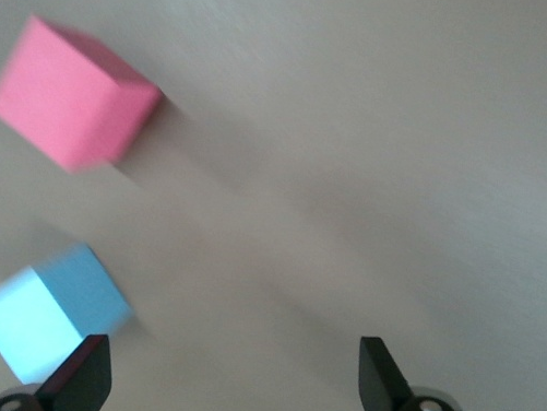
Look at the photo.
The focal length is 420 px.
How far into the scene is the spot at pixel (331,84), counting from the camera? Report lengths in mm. about 269 millimetres
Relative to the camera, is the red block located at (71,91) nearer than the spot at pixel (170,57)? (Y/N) Y
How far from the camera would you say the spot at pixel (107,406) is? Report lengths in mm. about 343 millimetres
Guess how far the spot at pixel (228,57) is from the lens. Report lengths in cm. about 27 centimetres
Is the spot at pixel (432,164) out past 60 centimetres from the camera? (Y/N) N
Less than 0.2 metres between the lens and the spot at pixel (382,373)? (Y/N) Y
